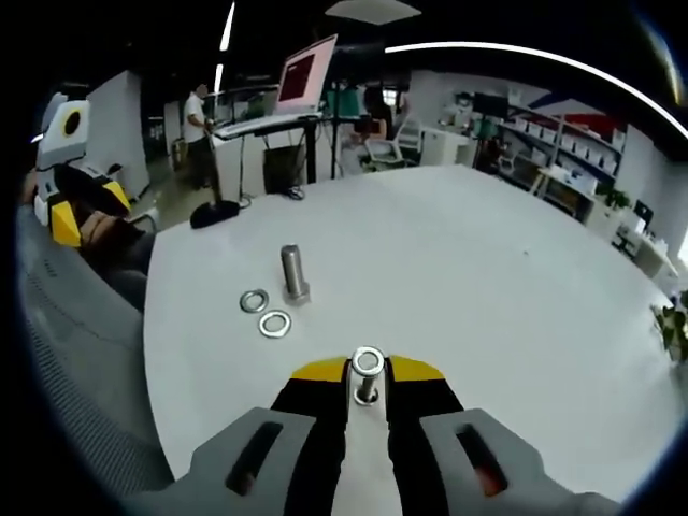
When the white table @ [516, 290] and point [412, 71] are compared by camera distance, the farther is point [412, 71].
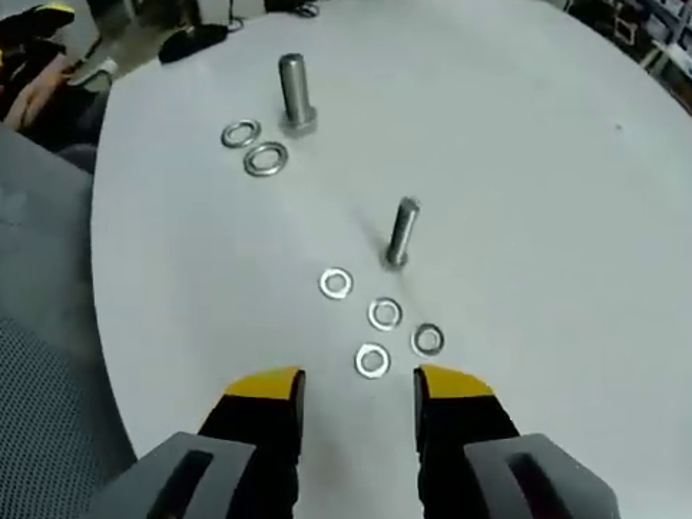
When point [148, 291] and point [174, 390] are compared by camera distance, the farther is point [148, 291].
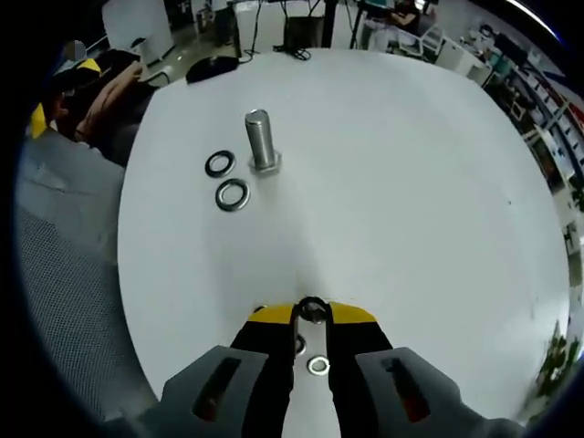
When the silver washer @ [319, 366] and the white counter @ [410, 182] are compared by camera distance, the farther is the white counter.
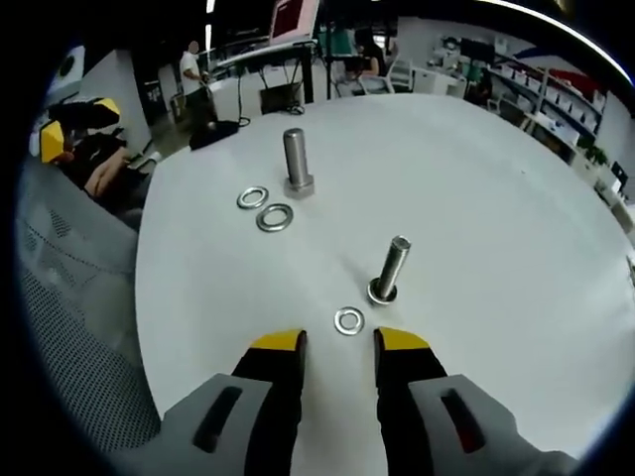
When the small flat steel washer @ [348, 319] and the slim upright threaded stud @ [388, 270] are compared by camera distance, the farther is the small flat steel washer.
